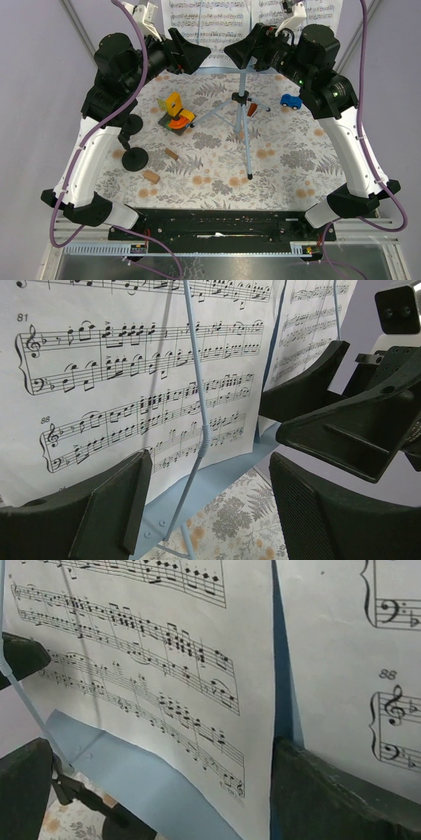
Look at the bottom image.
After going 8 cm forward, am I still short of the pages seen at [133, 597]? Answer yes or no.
no

